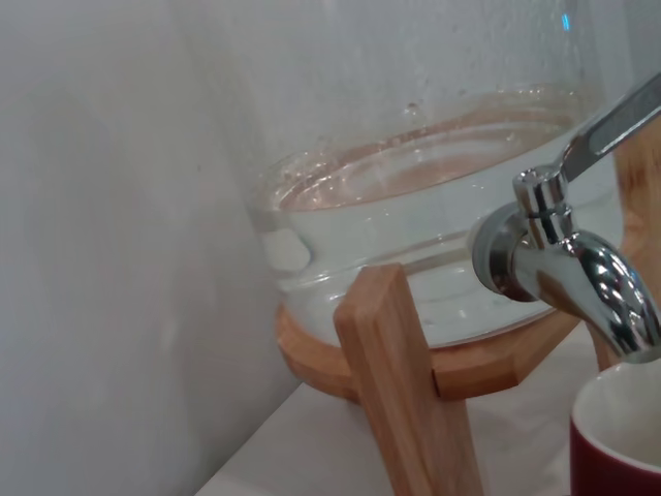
Estimate depth: the faucet at (572, 264). [m]
0.18 m
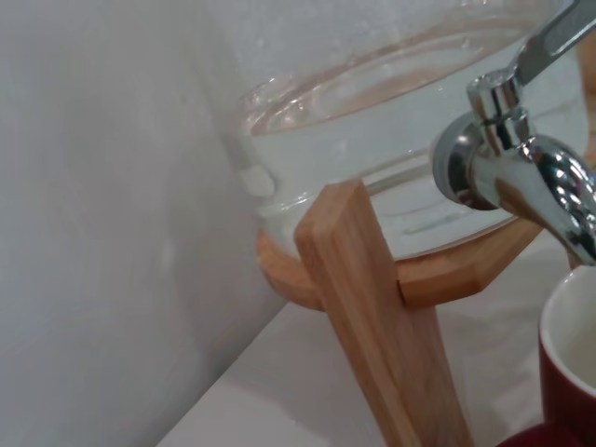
Estimate depth: the faucet at (521, 168). [m]
0.16 m
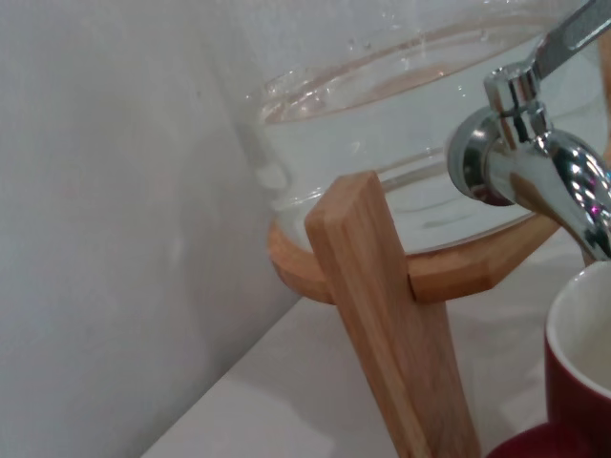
Estimate depth: the faucet at (534, 161). [m]
0.16 m
